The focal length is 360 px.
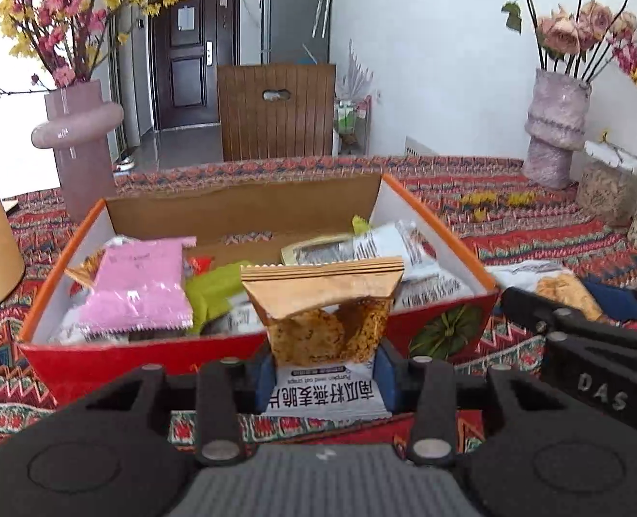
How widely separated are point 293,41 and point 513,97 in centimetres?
232.6

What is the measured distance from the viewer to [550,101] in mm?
542

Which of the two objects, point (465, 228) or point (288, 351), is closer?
point (288, 351)

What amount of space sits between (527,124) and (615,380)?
71.8 centimetres

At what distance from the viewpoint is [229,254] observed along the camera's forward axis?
0.381 m

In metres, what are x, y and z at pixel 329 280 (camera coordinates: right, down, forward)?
(0.004, 0.007, 0.122)

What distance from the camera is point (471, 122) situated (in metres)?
1.092

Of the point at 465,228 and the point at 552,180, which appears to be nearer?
the point at 465,228

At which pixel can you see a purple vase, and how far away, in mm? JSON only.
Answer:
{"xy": [555, 127], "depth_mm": 554}

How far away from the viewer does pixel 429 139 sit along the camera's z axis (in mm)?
1392

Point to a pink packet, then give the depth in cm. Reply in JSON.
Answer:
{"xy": [139, 287], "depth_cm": 20.3}

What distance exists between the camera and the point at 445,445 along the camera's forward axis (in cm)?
6.0

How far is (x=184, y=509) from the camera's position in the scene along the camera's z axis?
0.042 m

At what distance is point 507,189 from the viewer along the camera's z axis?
1.918 feet

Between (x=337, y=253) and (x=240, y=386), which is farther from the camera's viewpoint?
(x=337, y=253)

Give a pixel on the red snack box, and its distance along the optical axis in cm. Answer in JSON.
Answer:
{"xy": [163, 352], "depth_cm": 18.2}

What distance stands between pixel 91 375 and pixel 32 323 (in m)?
0.059

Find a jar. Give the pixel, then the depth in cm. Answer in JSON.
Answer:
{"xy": [608, 185], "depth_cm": 46.1}

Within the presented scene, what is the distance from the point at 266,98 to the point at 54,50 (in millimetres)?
852

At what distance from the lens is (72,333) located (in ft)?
0.621

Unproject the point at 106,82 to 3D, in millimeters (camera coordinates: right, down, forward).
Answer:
(-1933, -1585, 2576)

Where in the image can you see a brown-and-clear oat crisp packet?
[328,316]
